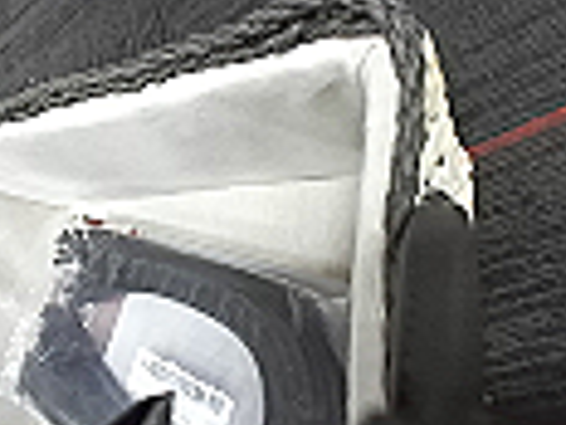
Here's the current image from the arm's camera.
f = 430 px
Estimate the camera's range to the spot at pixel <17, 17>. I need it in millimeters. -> about 623 millimetres
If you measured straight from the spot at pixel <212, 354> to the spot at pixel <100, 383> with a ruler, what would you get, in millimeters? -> about 94 millimetres
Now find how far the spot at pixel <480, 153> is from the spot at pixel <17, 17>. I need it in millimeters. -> about 692 millimetres
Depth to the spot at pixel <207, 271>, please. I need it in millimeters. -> about 257 millimetres
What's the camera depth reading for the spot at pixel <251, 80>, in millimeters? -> about 165 millimetres
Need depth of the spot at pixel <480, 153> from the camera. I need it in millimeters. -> about 279 millimetres
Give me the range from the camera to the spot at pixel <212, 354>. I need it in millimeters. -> about 259 millimetres
